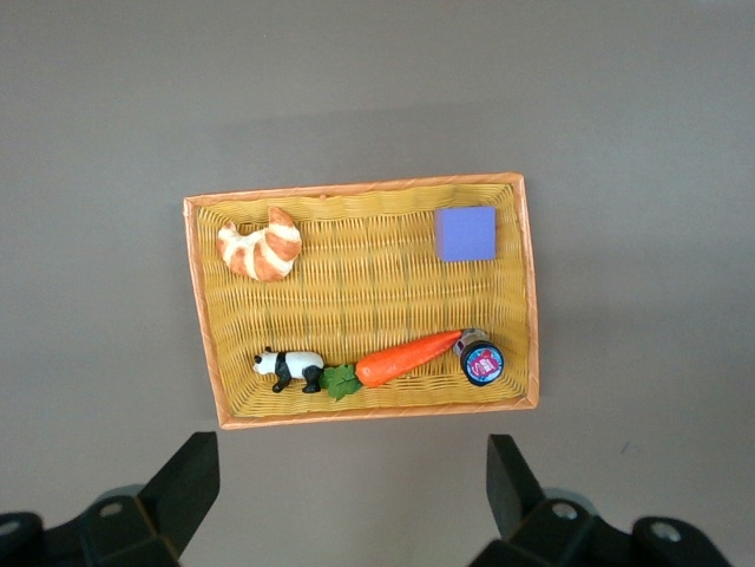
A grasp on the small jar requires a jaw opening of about 4.6 cm.
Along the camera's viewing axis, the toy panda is 58.3 cm out.
